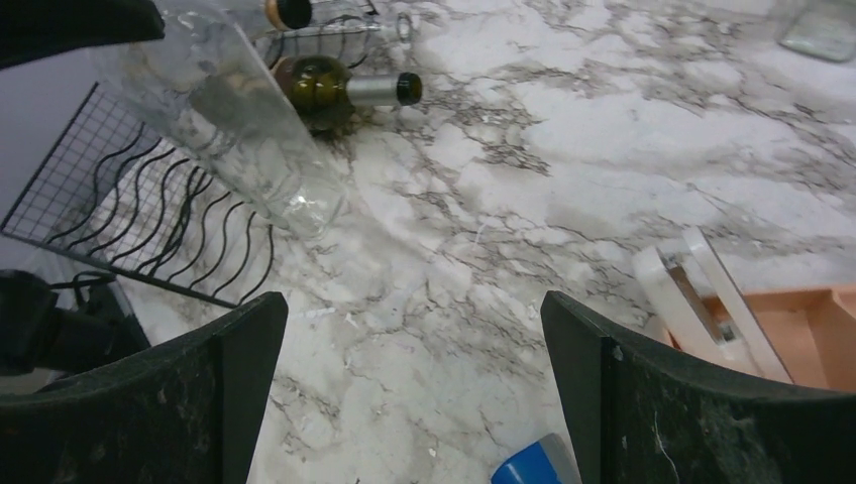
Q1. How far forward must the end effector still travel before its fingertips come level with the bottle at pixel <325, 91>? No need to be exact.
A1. 30 cm

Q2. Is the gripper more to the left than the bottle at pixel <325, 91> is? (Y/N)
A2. N

